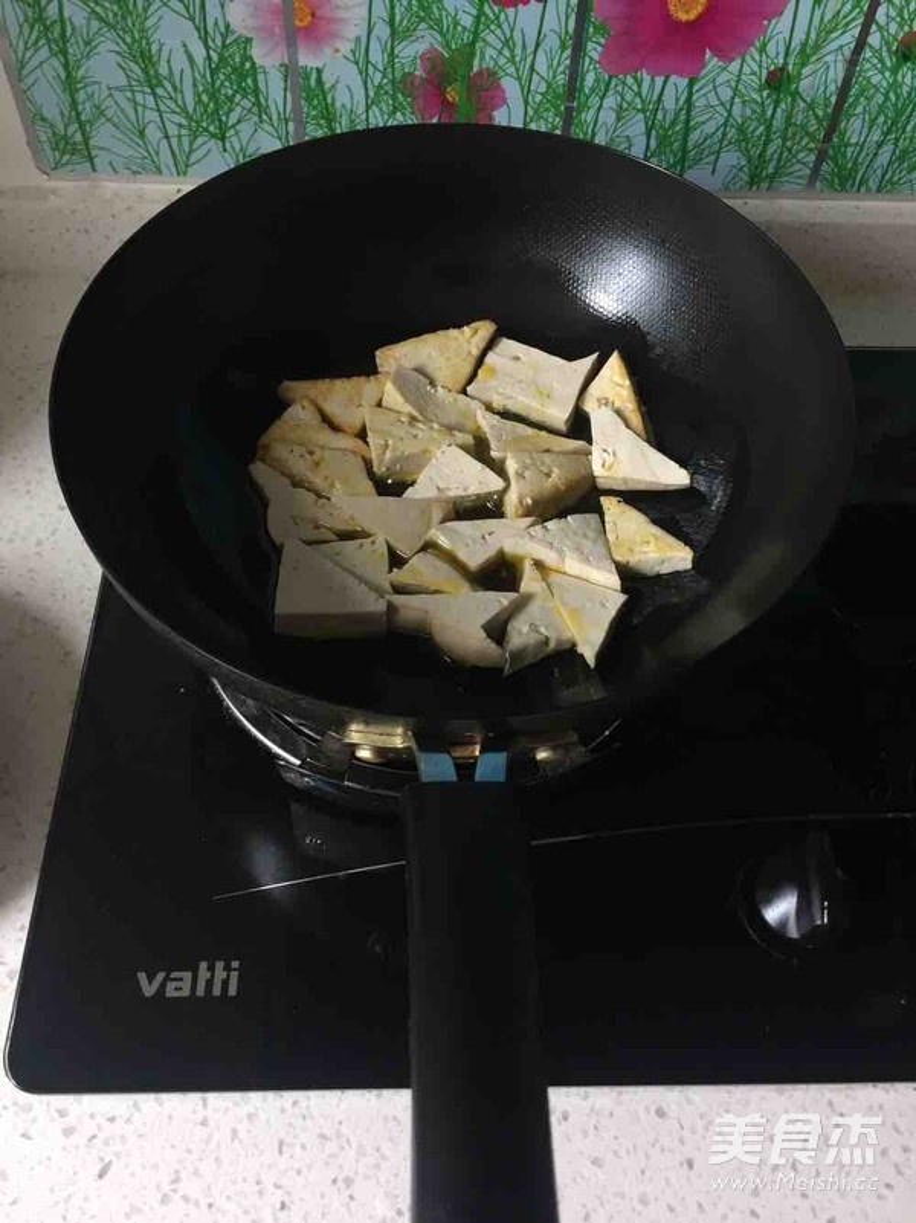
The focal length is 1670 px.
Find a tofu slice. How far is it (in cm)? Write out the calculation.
Location: (530, 384)
Endpoints: (478, 374), (579, 393)
Size in pixels = √((579 − 478)² + (393 − 374)²) = 103 px
Actual size ≈ 4.4 cm
Distance = focal length × actual size ÷ size in pixels = 1670 × 4.4 ÷ 103 = 71.3 cm
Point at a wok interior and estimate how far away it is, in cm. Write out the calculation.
Location: (400, 281)
Endpoints: (52, 397), (846, 385)
Size in pixels = √((846 − 52)² + (397 − 385)²) = 794 px
Actual size ≈ 33.4 cm
Distance = focal length × actual size ÷ size in pixels = 1670 × 33.4 ÷ 794 = 70.2 cm
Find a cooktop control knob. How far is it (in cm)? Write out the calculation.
Location: (800, 895)
Endpoints: (783, 944), (822, 832)
Size in pixels = √((822 − 783)² + (944 − 832)²) = 119 px
Actual size ≈ 4.2 cm
Distance = focal length × actual size ÷ size in pixels = 1670 × 4.2 ÷ 119 = 58.9 cm
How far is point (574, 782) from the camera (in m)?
0.65
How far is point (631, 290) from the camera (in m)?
0.74
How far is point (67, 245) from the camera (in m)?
0.78
